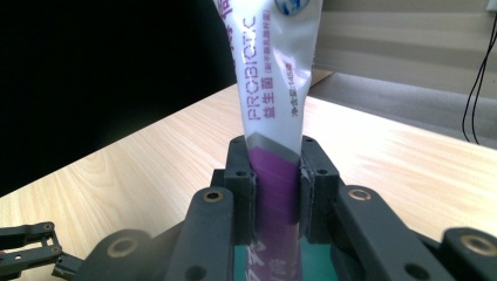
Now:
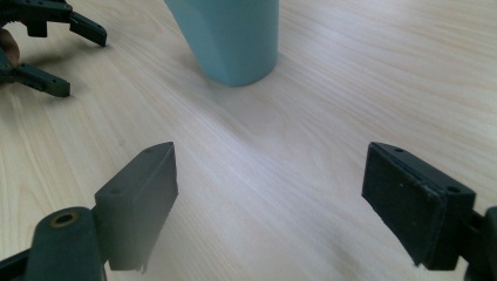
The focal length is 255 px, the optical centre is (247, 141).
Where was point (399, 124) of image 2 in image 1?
out of view
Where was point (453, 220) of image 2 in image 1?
on the gripper
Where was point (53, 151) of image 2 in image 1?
out of view
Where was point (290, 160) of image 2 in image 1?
out of view
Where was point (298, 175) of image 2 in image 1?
out of view
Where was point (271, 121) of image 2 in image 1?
out of view
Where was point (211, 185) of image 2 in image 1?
out of view
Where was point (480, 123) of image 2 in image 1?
out of view
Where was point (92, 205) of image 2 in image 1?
out of view
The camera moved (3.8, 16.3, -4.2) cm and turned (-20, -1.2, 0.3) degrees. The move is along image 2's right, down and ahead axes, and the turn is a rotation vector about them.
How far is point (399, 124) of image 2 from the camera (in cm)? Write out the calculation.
In image 1: out of view, so can't triangulate
Depth ≈ 17.5 cm
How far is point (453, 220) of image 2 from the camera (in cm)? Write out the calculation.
In image 1: it moves with the camera, so can't triangulate
Depth ≈ 6.4 cm
